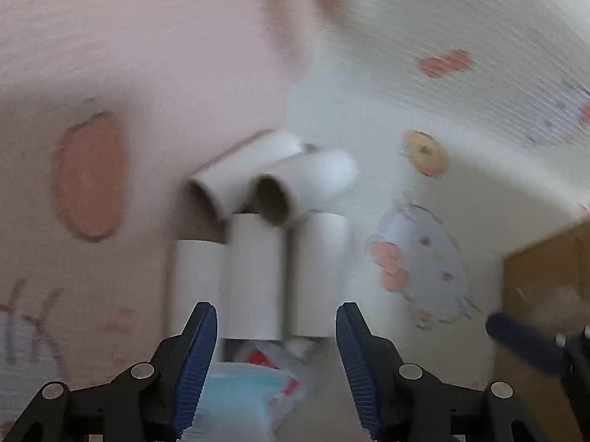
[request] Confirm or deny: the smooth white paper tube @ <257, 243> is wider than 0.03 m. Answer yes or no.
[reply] Yes.
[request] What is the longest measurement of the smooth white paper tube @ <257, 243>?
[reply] 0.102 m.
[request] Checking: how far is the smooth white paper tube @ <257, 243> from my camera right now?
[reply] 0.268 m.
